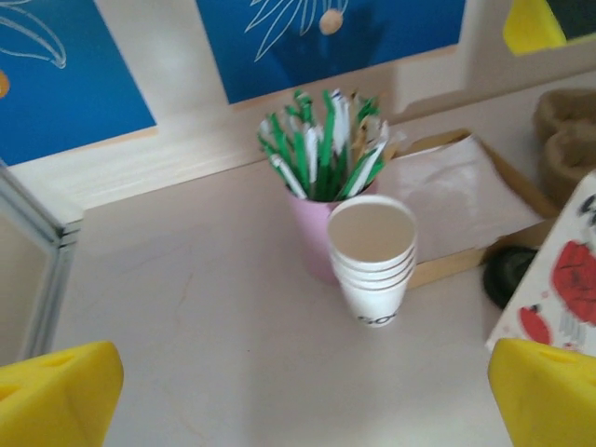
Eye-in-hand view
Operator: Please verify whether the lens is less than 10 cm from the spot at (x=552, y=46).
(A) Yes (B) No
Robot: (B) No
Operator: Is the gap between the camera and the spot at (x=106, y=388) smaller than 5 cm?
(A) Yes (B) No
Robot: (B) No
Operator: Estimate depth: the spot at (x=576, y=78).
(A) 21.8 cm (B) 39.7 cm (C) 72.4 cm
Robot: (C) 72.4 cm
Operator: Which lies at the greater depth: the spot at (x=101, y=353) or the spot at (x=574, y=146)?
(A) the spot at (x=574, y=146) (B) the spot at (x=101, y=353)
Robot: (A) the spot at (x=574, y=146)
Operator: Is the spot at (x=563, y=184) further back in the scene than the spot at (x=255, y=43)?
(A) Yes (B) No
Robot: (B) No
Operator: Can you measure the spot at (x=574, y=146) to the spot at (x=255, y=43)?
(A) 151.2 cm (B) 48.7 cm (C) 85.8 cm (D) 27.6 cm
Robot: (B) 48.7 cm
